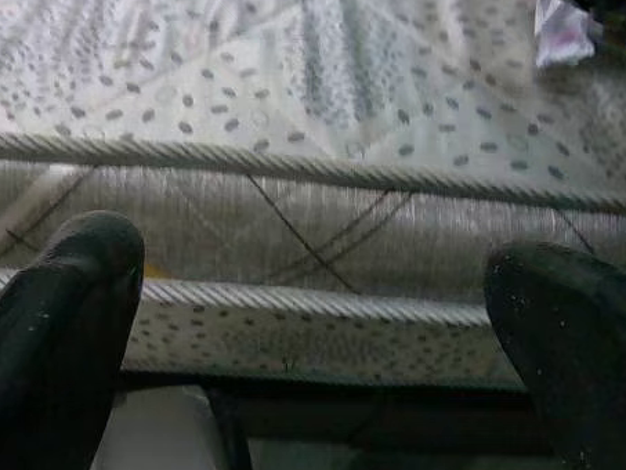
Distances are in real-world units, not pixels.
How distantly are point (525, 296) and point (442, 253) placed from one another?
0.587ft

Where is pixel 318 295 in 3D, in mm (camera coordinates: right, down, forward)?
(2, 30, 279)

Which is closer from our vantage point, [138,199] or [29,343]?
[29,343]

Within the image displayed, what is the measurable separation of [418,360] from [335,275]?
0.10 meters

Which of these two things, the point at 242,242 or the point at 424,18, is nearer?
the point at 242,242

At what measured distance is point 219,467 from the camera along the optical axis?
241 millimetres

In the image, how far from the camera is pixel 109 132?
0.834ft

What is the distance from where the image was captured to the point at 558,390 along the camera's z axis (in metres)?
0.08

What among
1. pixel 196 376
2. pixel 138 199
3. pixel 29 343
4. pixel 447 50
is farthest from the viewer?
pixel 196 376

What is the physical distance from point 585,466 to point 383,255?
0.19m

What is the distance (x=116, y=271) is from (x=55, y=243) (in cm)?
1.0

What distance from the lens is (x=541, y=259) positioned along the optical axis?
0.09 m

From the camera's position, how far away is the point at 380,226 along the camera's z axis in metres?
0.26

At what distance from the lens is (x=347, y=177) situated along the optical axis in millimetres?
255

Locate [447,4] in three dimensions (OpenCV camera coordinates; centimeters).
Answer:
(7.8, -13.4, 32.6)

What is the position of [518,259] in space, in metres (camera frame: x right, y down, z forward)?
(0.033, 0.004, 0.091)

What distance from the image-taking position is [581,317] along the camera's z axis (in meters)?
0.07

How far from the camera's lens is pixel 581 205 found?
0.26 m

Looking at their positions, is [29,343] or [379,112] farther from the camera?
[379,112]

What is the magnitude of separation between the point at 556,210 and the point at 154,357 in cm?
24.8

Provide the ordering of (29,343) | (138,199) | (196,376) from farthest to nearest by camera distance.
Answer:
(196,376), (138,199), (29,343)

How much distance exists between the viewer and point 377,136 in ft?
0.88
